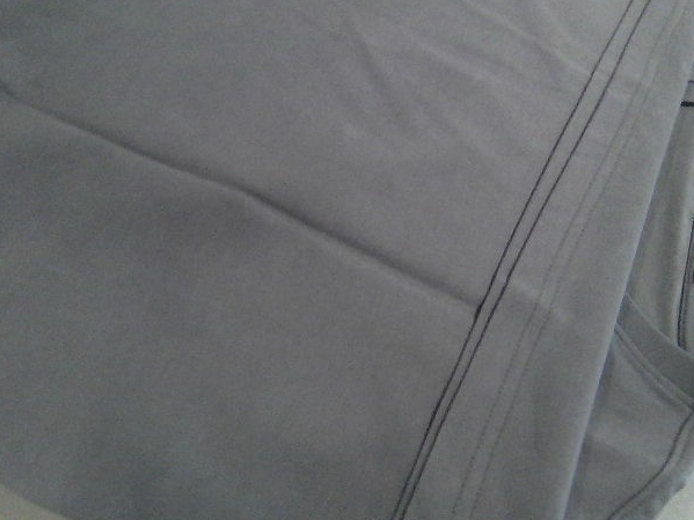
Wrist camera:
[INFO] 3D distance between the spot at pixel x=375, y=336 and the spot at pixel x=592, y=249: 11.7 centimetres
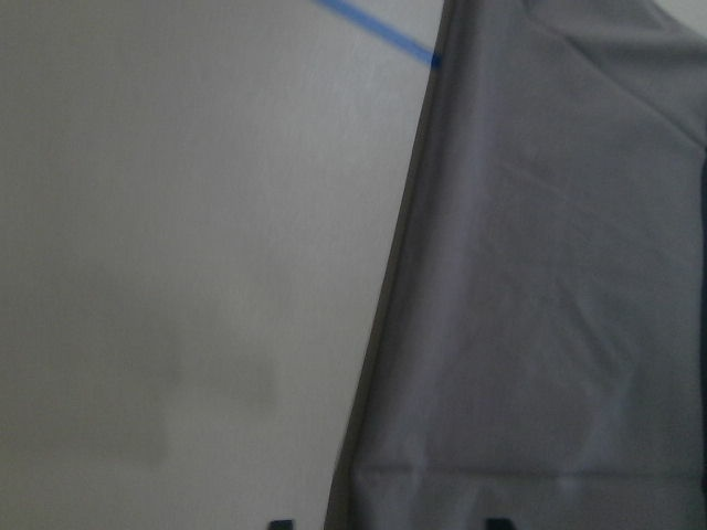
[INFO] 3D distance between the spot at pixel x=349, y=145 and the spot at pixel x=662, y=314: 26.2 centimetres
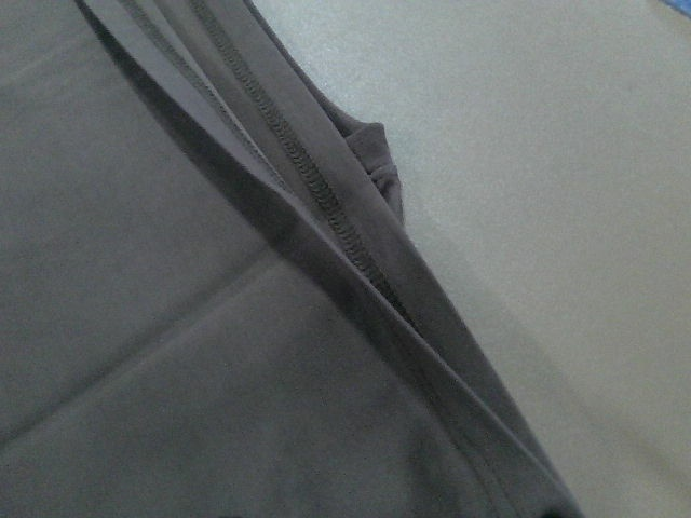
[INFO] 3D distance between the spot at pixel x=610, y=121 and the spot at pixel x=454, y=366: 11.2 centimetres
